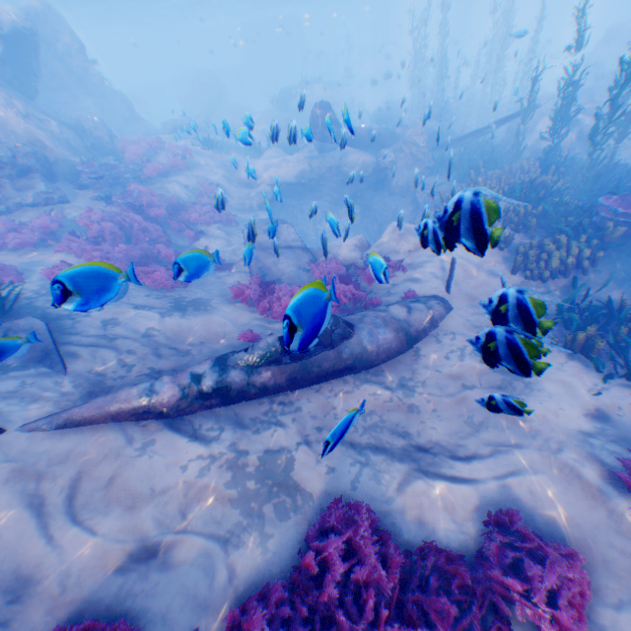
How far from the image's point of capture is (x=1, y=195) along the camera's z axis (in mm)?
11602

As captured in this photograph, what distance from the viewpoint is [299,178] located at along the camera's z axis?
1845 cm

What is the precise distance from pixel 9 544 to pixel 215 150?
22058 mm

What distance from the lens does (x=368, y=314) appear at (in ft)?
23.2

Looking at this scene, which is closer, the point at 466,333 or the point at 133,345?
the point at 133,345

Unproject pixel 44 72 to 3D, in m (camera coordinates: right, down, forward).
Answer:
(-17.17, -15.42, 20.02)

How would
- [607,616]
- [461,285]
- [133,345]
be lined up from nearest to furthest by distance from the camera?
[607,616]
[133,345]
[461,285]

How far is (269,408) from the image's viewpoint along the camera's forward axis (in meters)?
5.67

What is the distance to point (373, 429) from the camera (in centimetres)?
555

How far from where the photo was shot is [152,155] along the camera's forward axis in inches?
719

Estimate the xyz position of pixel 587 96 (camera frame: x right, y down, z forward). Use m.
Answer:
(20.10, -16.23, 23.34)

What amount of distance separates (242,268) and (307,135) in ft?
22.5

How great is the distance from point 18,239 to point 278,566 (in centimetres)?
1219

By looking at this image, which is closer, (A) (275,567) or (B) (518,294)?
(B) (518,294)

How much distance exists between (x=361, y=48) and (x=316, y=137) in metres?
47.2

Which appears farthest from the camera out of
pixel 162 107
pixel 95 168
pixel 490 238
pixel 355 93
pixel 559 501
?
pixel 162 107

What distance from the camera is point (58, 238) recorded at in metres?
11.0

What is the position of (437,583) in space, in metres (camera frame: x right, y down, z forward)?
(1.43, 3.15, 3.71)

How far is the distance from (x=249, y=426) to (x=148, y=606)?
240 cm

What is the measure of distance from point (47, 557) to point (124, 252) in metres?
8.45

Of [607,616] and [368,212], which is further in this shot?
[368,212]

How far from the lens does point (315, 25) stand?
262ft

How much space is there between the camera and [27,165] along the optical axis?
11664 millimetres
